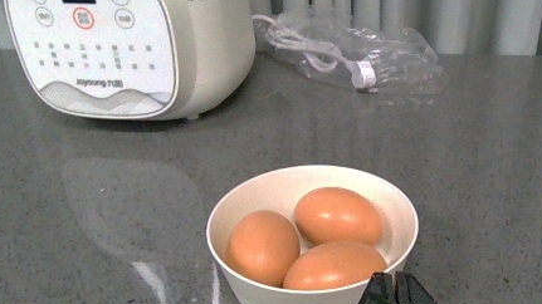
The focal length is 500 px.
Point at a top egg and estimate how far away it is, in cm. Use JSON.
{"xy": [331, 212], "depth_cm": 30.4}
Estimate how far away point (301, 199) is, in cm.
32.4
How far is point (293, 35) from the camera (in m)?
0.64
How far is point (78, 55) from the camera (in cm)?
43.4
